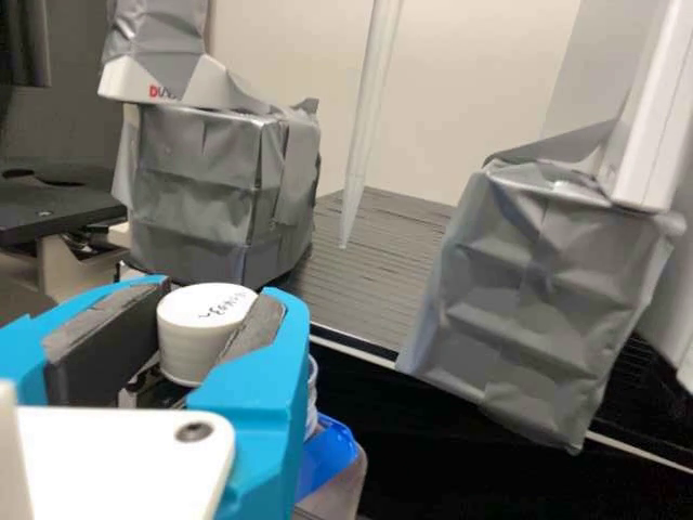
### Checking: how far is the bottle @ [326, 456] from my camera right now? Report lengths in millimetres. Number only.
211

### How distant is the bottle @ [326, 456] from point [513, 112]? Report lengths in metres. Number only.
0.636

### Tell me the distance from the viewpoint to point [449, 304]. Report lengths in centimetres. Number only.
22.7

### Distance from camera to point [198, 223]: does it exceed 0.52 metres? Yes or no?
no

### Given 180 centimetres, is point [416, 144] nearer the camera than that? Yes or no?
yes

